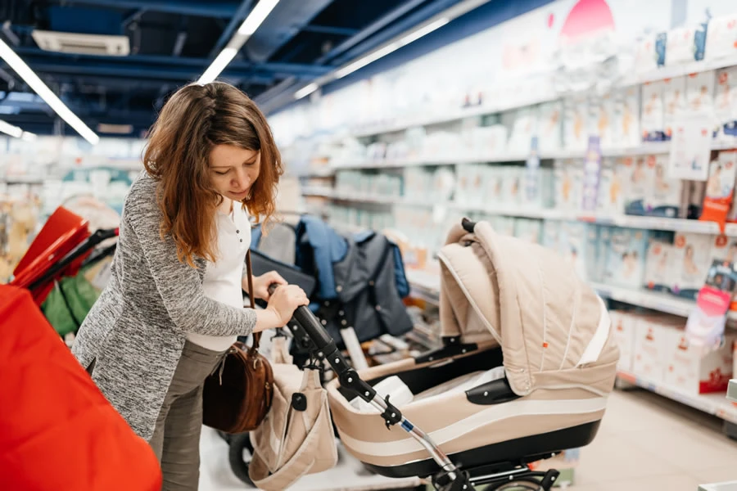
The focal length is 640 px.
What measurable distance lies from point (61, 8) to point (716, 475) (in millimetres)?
9270

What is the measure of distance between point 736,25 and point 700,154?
677 millimetres

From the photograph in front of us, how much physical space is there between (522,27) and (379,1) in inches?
167

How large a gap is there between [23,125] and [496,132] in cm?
2399

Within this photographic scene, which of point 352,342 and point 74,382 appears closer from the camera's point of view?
point 74,382

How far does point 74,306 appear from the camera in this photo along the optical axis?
302 cm

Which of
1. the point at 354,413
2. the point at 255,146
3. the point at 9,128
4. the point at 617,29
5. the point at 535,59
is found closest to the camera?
the point at 255,146

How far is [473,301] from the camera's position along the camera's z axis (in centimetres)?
214

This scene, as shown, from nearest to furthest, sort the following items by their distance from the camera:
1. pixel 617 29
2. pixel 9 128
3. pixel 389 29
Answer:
pixel 617 29 < pixel 389 29 < pixel 9 128

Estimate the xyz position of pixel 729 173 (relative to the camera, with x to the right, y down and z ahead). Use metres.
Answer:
(1.94, -0.38, 3.43)

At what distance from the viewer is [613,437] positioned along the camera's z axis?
3463 mm

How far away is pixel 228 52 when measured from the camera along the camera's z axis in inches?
331

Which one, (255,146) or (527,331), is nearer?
(255,146)

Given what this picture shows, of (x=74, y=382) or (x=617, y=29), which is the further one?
(x=617, y=29)

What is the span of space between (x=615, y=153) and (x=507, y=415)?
260 centimetres

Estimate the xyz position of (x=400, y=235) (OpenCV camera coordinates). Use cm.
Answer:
(26, -8, 530)

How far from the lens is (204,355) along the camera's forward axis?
1731 mm

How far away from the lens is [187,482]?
1948mm

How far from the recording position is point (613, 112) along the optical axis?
4.22 m

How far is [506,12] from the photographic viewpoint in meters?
6.11

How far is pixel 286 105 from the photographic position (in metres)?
15.6

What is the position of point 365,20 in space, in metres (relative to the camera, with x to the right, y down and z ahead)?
(-0.04, -3.52, 9.99)

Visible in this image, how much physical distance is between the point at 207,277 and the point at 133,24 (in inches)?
467
